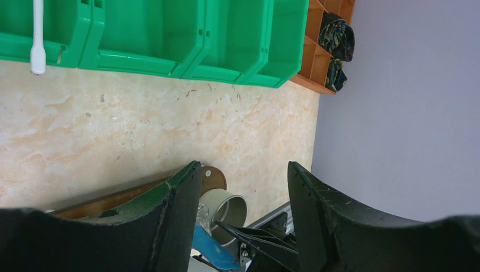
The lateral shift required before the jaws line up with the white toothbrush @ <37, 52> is 18 centimetres to the left.
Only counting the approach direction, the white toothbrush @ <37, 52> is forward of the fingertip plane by 11 centimetres.
